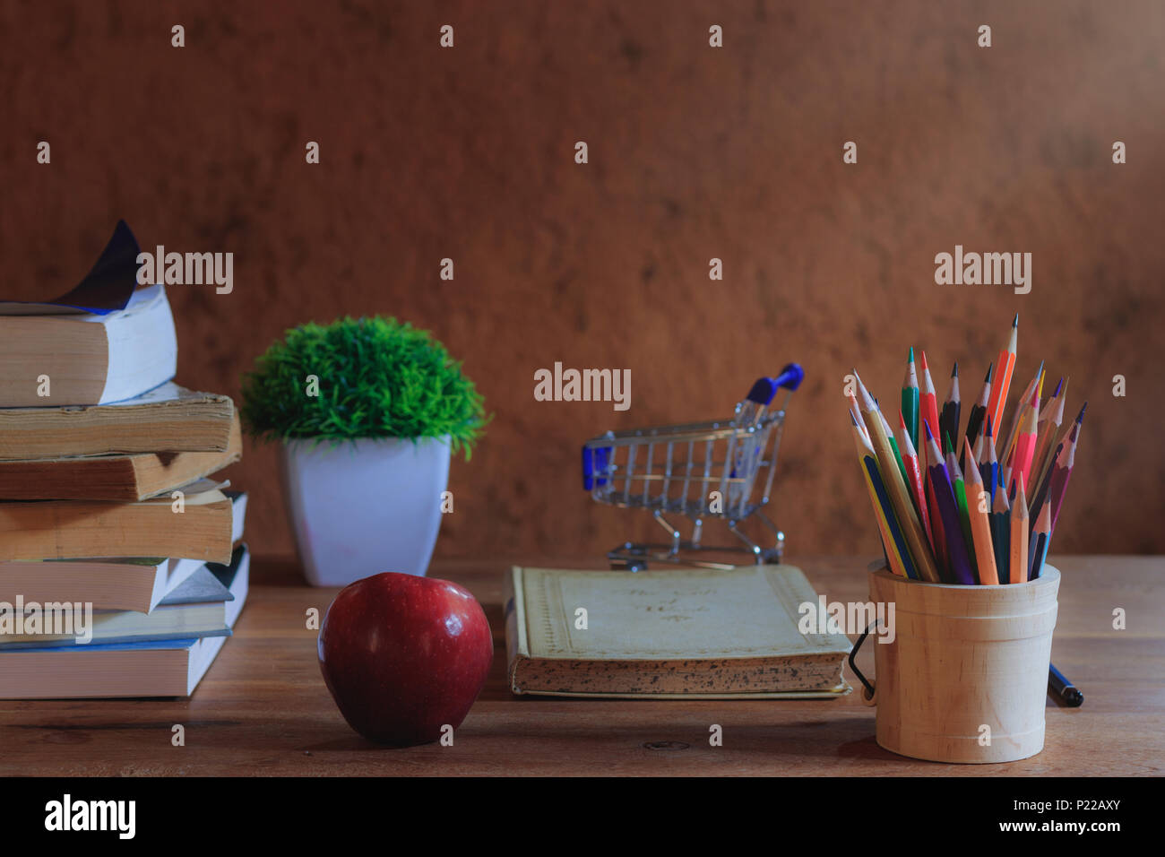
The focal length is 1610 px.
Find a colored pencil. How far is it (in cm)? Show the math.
Position in the image: (896, 487)
Edge pixels: (854, 369), (931, 582)
Span in the image = sqrt((931 - 854)^2 + (582 - 369)^2) = 226 px
Physical span ≈ 9.0 cm
Depth = focal length * physical span / span in the image = 1610 * 9.0 / 226 = 64.1 cm
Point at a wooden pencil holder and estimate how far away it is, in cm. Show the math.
Position in the image: (962, 667)
Edge pixels: (904, 753), (1047, 565)
Span in the image = sqrt((1047 - 904)^2 + (753 - 565)^2) = 236 px
Physical span ≈ 9.3 cm
Depth = focal length * physical span / span in the image = 1610 * 9.3 / 236 = 63.4 cm
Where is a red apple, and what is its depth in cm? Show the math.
Position in the image: (406, 655)
Edge pixels: (329, 688), (487, 623)
Span in the image = sqrt((487 - 329)^2 + (688 - 623)^2) = 171 px
Physical span ≈ 6.9 cm
Depth = focal length * physical span / span in the image = 1610 * 6.9 / 171 = 65.0 cm
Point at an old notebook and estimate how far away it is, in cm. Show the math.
Position in the image: (668, 633)
Edge pixels: (505, 627), (849, 643)
Span in the image = sqrt((849 - 505)^2 + (643 - 627)^2) = 344 px
Physical span ≈ 15.8 cm
Depth = focal length * physical span / span in the image = 1610 * 15.8 / 344 = 73.9 cm
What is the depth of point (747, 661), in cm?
71.2
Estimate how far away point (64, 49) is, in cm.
131.8
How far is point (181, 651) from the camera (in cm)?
70.8
